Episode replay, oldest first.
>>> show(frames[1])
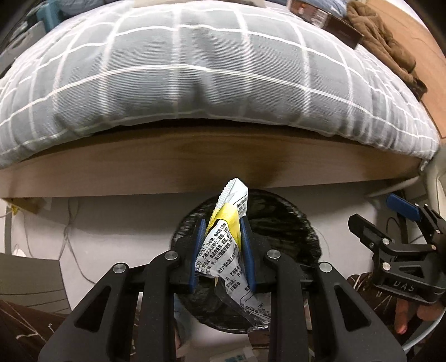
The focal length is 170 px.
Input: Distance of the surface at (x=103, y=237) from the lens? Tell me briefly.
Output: Somewhere near 46.1 cm.
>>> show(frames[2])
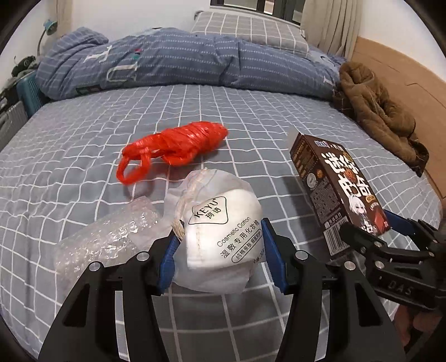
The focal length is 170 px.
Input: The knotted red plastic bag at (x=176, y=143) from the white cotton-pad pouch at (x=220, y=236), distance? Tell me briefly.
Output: Roughly 15.2 cm in a straight line.
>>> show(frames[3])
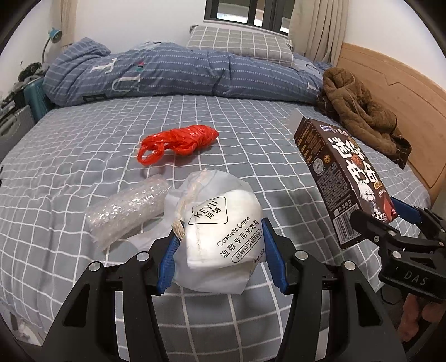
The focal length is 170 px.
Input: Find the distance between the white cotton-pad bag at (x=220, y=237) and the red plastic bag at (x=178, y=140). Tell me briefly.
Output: Approximately 23.6 cm.
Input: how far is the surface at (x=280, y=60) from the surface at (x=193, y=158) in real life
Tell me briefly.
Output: Estimated: 80.8 cm.
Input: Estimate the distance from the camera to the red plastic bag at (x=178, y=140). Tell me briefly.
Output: Roughly 28.7 cm from the viewpoint.
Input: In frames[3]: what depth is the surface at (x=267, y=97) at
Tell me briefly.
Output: About 75.0 cm.
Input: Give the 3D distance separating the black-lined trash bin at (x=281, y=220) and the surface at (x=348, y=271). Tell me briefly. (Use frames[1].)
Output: Roughly 54.0 cm.
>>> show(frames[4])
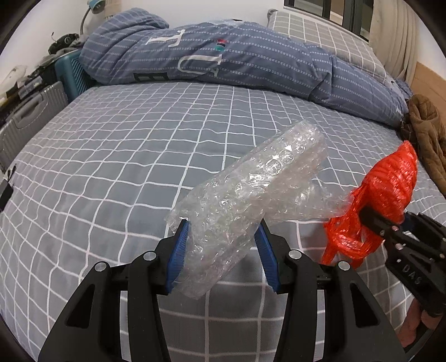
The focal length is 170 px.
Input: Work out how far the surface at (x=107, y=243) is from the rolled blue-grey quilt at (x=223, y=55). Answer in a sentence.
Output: The distance is about 56.7 cm.
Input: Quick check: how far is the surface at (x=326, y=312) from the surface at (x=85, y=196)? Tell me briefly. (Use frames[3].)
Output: Straight line: 40.7 cm.
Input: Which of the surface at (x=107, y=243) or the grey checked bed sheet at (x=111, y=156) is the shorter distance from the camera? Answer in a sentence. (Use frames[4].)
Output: Pretty sure it's the surface at (x=107, y=243).
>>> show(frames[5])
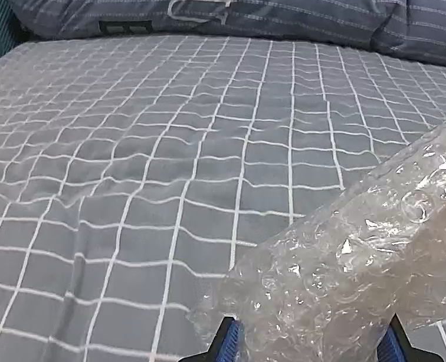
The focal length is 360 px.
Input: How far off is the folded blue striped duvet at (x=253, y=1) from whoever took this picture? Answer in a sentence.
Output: The folded blue striped duvet at (x=253, y=1) sits about 74.1 cm away.
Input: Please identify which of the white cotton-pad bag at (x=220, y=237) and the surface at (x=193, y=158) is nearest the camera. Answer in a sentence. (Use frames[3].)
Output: The white cotton-pad bag at (x=220, y=237) sits closer.
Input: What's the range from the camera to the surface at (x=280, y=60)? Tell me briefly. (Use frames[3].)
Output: 70.8 cm.
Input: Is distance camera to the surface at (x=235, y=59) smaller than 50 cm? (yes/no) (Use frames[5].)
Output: no
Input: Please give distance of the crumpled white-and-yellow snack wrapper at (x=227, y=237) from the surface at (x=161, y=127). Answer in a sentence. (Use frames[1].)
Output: The distance is about 11.4 cm.
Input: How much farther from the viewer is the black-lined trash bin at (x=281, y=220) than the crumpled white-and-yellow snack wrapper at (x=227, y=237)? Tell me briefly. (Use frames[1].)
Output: 25.4 cm more distance.
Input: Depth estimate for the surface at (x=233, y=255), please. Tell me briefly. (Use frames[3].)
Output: Close to 8.3 cm.
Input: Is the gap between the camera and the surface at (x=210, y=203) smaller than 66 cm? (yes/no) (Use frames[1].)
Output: yes
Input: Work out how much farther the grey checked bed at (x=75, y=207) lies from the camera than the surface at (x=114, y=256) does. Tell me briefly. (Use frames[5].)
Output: 5.2 cm farther.
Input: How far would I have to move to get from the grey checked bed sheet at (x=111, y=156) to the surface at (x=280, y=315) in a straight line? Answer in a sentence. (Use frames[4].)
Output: That's roughly 32.4 cm.
